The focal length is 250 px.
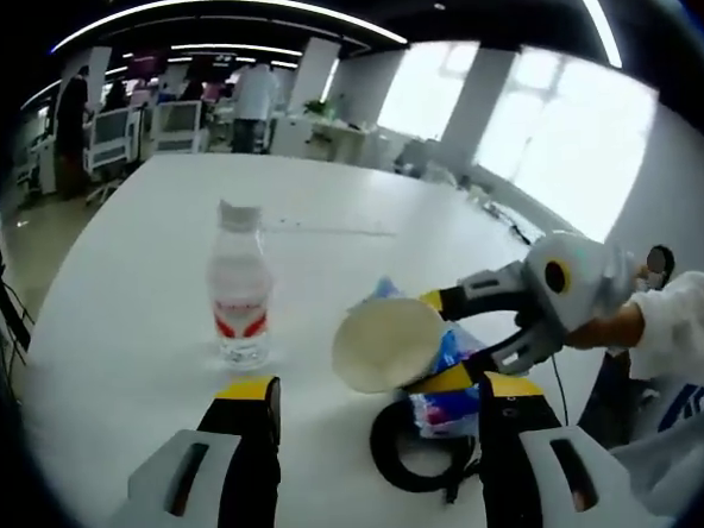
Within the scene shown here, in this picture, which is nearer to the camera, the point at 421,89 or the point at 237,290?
the point at 237,290

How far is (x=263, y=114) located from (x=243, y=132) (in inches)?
10.92

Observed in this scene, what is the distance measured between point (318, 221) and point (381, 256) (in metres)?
0.158

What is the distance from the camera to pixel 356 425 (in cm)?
21.4

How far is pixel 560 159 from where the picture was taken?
163.8 centimetres

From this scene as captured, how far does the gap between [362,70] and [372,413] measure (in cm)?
591.3

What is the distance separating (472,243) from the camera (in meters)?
0.718

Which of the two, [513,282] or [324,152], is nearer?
[513,282]

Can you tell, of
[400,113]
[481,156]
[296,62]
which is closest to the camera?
[481,156]

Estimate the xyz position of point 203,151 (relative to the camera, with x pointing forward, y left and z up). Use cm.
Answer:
(219.2, 161.6, 121.3)

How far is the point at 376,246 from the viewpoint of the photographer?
52.1 cm

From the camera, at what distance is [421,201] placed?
2.987 ft

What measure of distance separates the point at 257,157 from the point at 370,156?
7.854ft

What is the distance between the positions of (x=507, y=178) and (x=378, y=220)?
229.0cm

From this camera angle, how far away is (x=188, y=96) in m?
1.693

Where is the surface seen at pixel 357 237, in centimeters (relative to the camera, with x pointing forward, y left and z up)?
(53.3, -1.1, 5.6)

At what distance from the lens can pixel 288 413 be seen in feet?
0.681

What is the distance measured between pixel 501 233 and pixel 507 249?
0.602 feet

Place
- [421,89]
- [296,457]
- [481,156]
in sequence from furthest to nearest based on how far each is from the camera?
[421,89]
[481,156]
[296,457]

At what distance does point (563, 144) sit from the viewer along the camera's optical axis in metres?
1.569

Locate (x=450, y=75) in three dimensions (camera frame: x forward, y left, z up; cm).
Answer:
(256.1, -127.7, 261.5)

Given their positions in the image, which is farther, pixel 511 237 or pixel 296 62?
pixel 296 62

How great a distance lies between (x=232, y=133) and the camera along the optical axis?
86.83 inches
